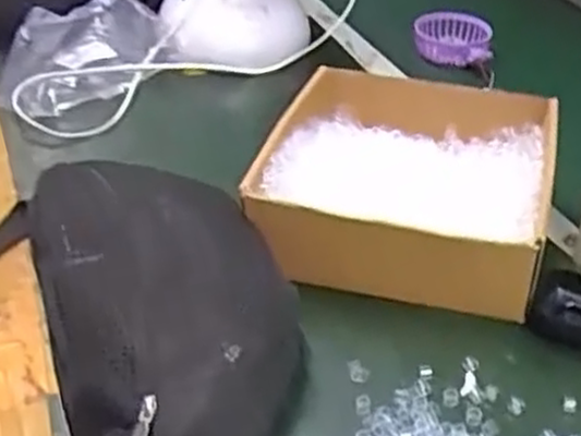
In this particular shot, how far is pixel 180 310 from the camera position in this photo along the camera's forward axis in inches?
18.81

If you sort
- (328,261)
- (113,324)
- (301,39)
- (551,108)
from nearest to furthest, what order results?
(113,324)
(328,261)
(551,108)
(301,39)

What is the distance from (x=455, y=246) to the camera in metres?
0.51

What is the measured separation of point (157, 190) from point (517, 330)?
26.5 cm

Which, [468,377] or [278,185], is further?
[278,185]

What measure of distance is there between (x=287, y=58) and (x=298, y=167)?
0.912 feet

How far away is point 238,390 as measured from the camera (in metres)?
0.47

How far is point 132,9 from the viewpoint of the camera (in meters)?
0.89

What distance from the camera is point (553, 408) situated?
483 mm

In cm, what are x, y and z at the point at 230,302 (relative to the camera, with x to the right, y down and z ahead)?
(-3.4, 4.9, 49.2)

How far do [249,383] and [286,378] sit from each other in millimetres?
27

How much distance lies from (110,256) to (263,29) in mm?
397

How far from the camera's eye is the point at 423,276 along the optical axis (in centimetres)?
53.3

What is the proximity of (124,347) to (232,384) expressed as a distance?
2.44 inches

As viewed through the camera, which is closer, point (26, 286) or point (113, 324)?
point (113, 324)

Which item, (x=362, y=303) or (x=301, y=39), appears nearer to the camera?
(x=362, y=303)

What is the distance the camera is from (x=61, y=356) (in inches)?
19.43

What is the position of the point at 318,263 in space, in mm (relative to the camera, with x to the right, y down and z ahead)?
(19, 30, 553)

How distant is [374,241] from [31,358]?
8.81 inches

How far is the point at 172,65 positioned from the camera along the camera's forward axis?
82.7cm

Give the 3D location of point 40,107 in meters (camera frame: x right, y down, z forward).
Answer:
(-0.220, -0.099, 0.768)

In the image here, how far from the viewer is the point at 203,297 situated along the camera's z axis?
19.21 inches

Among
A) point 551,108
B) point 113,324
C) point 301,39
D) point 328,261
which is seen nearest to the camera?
point 113,324
